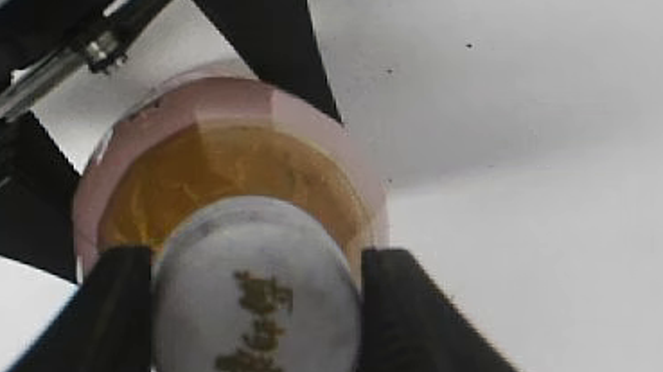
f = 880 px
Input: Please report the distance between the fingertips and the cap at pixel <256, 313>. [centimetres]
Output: roughly 1.4 cm
